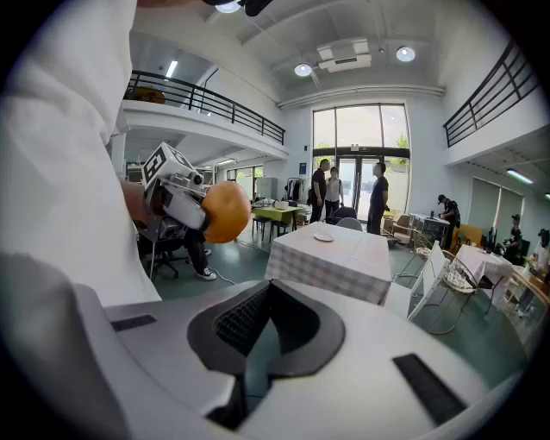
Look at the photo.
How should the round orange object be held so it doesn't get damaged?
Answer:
Gently, with a light but steady grip.
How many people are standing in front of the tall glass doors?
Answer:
Three people are standing there.
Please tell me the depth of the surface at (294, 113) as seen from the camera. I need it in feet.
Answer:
roughly 15.0ft
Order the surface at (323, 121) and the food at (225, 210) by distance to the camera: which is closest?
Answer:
the food at (225, 210)
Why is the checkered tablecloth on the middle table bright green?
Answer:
It isn't green; it's pale grey and white.
